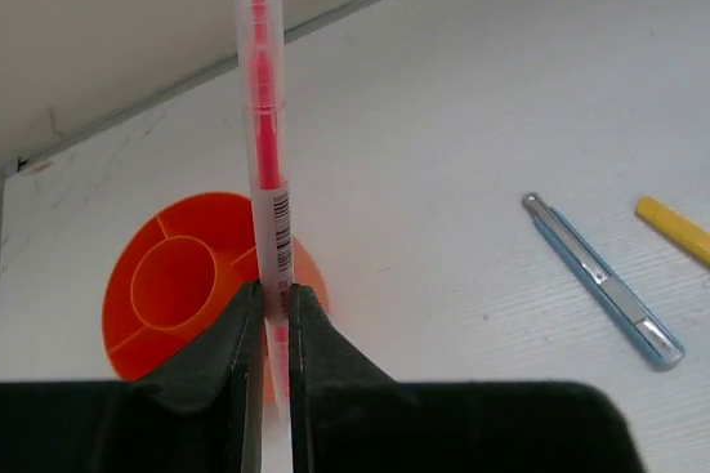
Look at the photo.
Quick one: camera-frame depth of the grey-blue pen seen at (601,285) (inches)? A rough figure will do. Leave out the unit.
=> 13
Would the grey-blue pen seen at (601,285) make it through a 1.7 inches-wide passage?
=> yep
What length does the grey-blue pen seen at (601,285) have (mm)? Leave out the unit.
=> 142
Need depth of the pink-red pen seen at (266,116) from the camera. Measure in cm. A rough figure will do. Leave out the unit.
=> 11
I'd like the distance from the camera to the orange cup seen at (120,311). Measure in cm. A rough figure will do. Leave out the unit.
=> 36
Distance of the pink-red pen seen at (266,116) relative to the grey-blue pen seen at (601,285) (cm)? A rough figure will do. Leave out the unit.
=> 30
